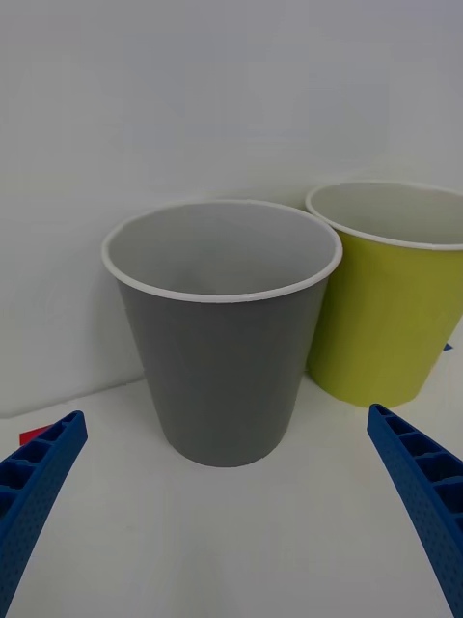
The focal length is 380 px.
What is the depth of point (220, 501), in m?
0.370
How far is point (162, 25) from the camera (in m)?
0.321
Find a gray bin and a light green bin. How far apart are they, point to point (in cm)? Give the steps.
Gray bin: pixel (227, 378), depth: about 31.5 cm
Light green bin: pixel (385, 318), depth: about 38.3 cm
Gap across the image: about 16.7 cm
Depth gap = 38.3 - 31.5 = 6.8 cm
Distance = sqrt(gap across the image^2 + depth gap^2) = sqrt(16.7^2 + 6.8^2) = 18.0 cm
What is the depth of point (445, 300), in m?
0.363
